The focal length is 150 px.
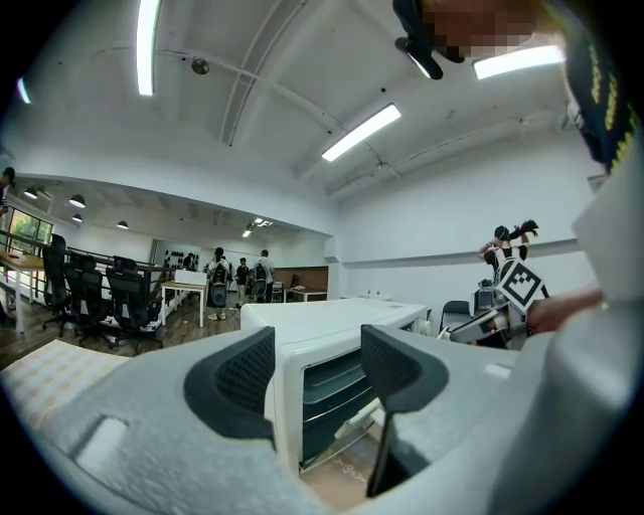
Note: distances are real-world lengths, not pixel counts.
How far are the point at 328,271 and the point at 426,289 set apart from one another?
2.535 meters

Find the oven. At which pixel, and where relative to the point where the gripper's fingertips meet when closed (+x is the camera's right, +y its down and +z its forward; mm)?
(332, 322), offset (11, 61, 131)

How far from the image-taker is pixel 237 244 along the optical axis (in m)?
4.632

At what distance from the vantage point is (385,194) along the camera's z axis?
2.844 m

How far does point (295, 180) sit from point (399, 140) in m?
2.234

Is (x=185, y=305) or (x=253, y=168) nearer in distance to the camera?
(x=253, y=168)

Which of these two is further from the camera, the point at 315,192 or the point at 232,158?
the point at 315,192

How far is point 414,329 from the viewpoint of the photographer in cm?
33.5

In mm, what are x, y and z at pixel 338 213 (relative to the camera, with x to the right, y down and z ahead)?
(463, -1067, 3913)

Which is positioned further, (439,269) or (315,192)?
(315,192)

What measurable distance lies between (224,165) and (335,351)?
323.9cm

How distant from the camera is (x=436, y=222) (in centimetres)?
205.9

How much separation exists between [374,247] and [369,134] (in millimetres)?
2026

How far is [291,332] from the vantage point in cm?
18.5

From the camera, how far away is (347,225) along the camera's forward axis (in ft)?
11.829

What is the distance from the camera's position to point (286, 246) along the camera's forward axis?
5.568 m

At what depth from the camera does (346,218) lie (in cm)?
366.6

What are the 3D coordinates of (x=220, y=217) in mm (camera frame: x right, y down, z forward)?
(-3160, -1146, 4219)
